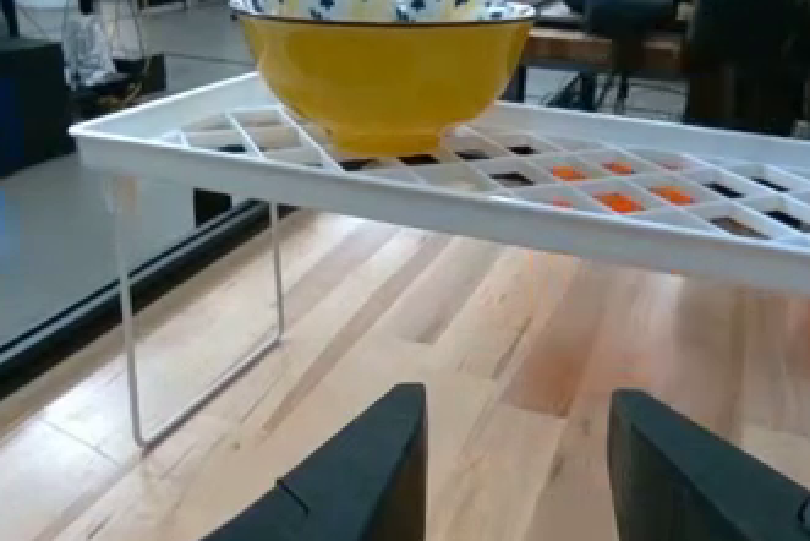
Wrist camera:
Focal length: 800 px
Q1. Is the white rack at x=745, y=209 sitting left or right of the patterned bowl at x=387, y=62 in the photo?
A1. right

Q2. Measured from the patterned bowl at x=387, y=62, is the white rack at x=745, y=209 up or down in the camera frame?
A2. down

